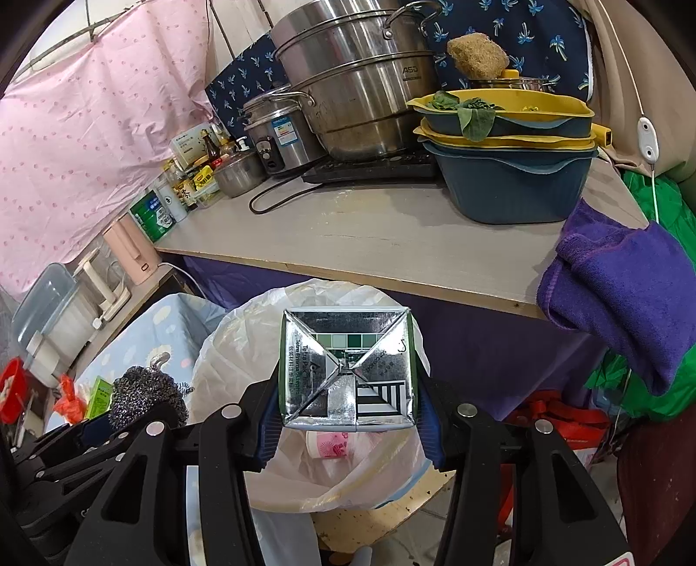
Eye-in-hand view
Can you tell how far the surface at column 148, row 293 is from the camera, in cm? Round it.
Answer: 66 cm.
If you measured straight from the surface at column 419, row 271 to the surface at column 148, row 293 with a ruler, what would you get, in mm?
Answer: 793 mm.
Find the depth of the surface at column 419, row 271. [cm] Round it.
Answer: 26 cm.
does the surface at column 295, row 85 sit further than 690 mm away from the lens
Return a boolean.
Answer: False
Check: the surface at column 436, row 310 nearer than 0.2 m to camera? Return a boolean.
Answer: False
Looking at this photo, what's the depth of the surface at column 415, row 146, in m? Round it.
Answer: 0.41 m.
